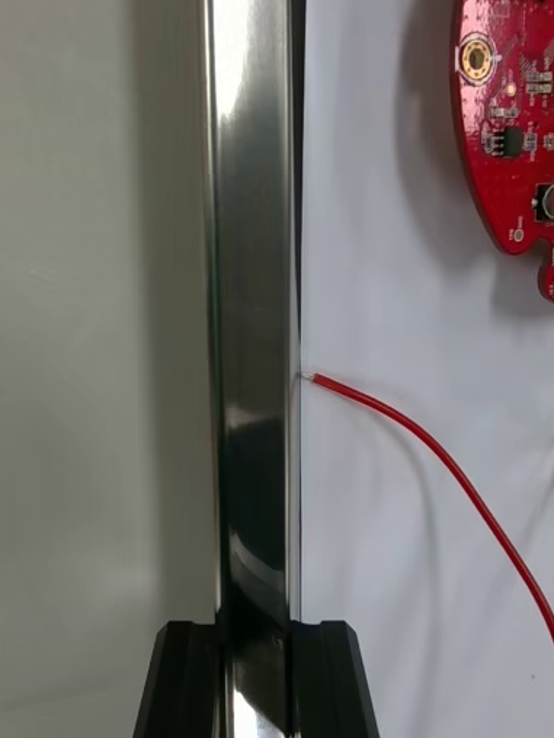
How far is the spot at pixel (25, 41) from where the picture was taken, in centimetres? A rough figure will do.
10 centimetres
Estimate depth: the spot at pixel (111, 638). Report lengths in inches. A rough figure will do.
5 inches
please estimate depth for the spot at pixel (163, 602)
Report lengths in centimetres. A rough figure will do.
13 centimetres
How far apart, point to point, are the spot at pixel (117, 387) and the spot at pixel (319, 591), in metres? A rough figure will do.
0.08 metres
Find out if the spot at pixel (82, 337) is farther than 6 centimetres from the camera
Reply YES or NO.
YES
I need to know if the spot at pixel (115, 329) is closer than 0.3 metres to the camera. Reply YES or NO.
YES
